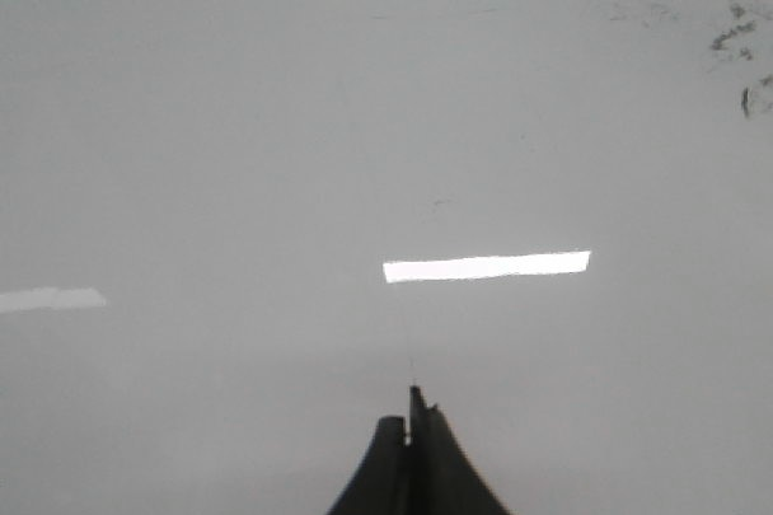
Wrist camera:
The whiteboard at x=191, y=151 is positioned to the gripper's left.
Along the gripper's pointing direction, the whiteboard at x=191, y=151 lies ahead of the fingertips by 0.238m.
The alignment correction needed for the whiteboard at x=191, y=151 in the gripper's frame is 0.117m left and 0.023m up.
